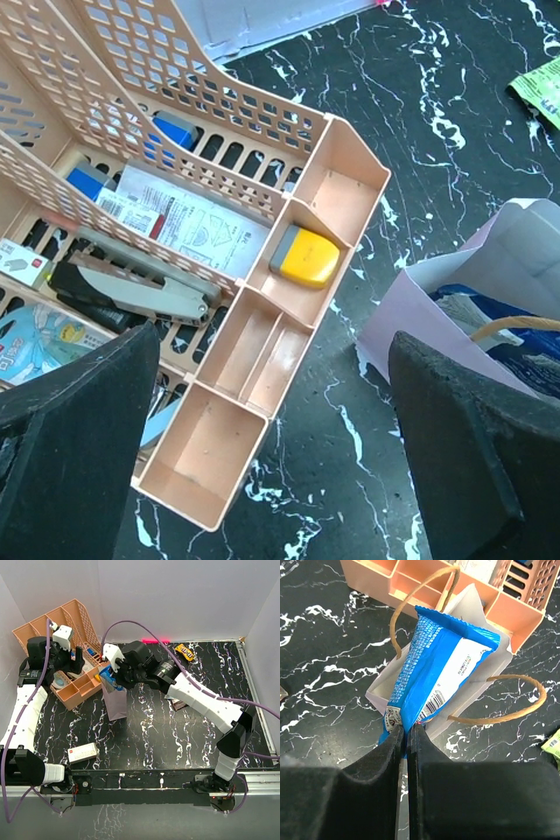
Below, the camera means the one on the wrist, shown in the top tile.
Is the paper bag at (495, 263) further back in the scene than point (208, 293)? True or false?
False.
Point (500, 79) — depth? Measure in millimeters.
The camera is 486 mm from point (500, 79).
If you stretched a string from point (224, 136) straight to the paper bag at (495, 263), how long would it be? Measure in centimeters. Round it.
I'd say 31 cm.
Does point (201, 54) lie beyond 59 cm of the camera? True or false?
False.
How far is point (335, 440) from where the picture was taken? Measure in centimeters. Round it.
Depth: 40 cm.
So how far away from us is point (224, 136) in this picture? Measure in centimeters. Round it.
Maybe 48 cm.
